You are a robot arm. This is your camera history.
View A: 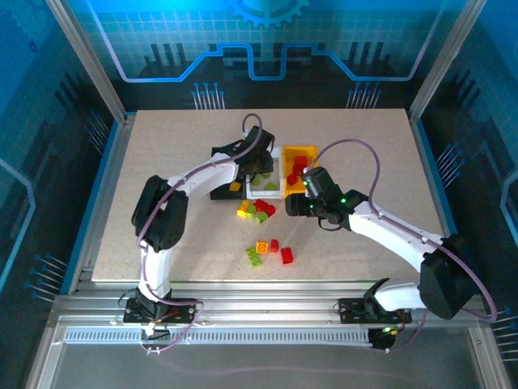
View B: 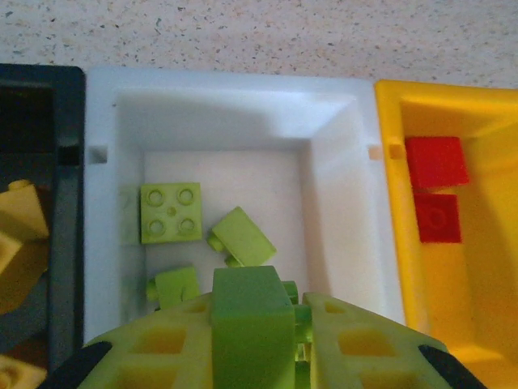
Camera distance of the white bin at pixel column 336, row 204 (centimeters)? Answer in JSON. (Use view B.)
{"answer_cm": 16.2}
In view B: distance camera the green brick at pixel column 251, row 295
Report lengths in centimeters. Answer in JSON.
{"answer_cm": 7.8}
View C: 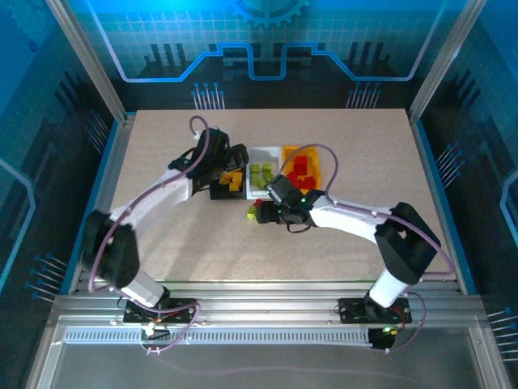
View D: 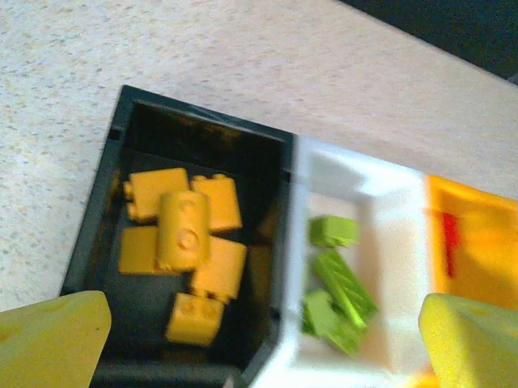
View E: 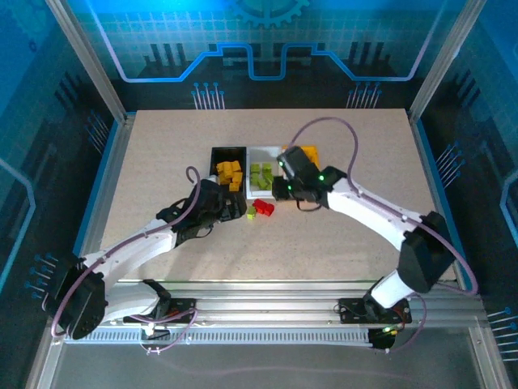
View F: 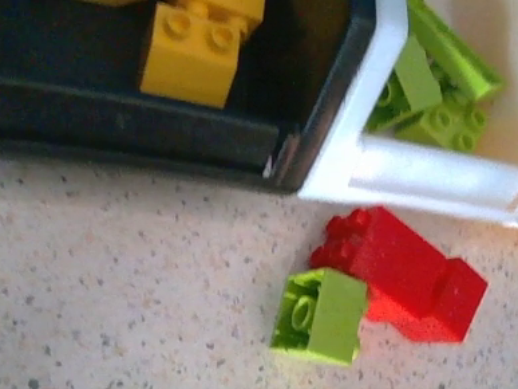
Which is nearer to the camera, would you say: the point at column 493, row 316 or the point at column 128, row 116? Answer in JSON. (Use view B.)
{"answer": "point at column 128, row 116"}
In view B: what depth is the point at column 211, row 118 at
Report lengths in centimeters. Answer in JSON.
{"answer_cm": 14.8}
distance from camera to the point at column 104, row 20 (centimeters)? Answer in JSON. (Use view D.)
{"answer_cm": 28.2}
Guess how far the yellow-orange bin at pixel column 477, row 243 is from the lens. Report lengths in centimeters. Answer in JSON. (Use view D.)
{"answer_cm": 32.2}
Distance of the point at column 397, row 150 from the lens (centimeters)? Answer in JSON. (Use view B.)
{"answer_cm": 13.9}
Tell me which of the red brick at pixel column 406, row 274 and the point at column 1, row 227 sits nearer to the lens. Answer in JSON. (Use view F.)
{"answer": "point at column 1, row 227"}
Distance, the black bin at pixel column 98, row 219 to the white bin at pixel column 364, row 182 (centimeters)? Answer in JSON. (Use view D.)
{"answer_cm": 20.7}
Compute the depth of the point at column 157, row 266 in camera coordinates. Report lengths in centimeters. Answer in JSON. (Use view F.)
{"answer_cm": 19.6}
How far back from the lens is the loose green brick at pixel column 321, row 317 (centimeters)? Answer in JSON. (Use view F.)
{"answer_cm": 18.4}
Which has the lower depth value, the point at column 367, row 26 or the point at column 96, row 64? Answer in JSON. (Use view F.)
{"answer": "point at column 367, row 26"}
